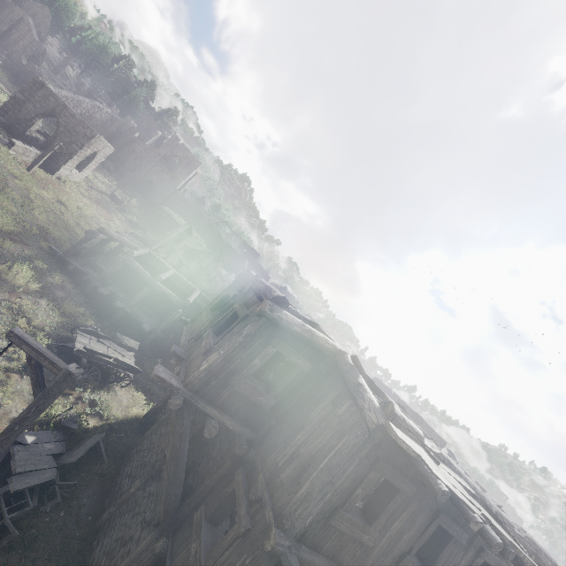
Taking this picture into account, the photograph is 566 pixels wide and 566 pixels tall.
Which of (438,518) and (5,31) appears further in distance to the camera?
(5,31)

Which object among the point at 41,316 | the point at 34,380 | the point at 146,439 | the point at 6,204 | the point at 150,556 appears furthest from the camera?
the point at 6,204

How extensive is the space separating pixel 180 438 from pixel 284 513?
2727mm

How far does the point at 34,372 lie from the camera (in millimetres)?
5652

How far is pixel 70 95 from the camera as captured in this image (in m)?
36.6

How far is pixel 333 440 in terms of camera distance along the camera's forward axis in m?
5.54

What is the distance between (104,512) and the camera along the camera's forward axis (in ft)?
28.9

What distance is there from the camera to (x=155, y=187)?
46.8 metres

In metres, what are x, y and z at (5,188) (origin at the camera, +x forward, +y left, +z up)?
(17.00, 16.65, 5.66)

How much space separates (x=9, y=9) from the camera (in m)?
39.6

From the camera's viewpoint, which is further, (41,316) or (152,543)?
(41,316)

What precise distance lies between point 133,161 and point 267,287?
4853cm

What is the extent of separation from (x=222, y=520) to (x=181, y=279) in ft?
52.4

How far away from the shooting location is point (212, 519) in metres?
6.27

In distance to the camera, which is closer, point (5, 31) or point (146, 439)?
point (146, 439)

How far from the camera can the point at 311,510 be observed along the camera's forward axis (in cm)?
495

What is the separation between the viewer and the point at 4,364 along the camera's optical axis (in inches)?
385

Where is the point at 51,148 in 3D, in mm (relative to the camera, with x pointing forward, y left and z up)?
(22188, 18131, 10574)

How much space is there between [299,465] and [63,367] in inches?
202

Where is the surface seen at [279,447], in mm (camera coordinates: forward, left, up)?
(6301, 69, -3672)

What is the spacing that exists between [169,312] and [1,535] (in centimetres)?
1375

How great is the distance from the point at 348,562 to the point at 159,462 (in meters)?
6.10

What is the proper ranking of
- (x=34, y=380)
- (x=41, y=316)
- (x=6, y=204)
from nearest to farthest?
(x=34, y=380) → (x=41, y=316) → (x=6, y=204)
